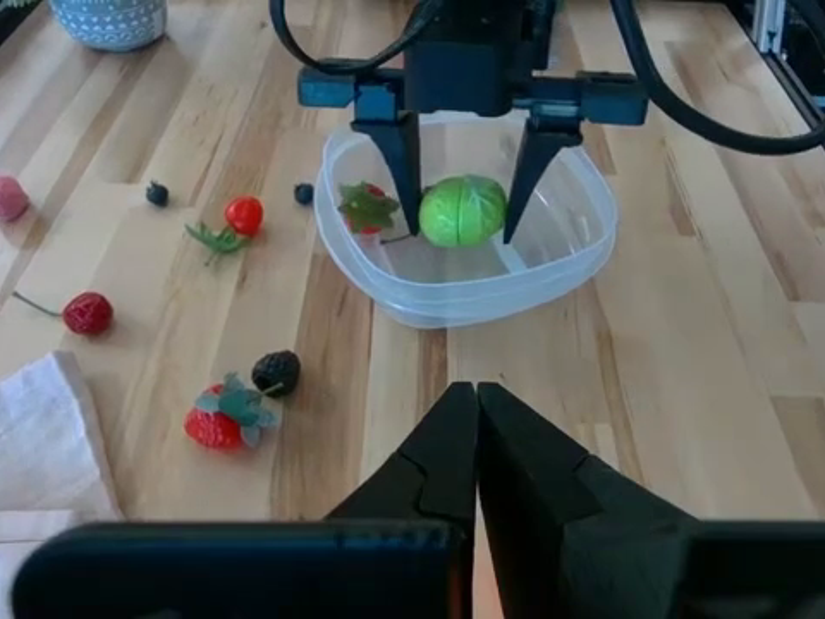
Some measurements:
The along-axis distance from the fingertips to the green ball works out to 21.6 cm.
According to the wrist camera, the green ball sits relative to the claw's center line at 0.3 cm up.
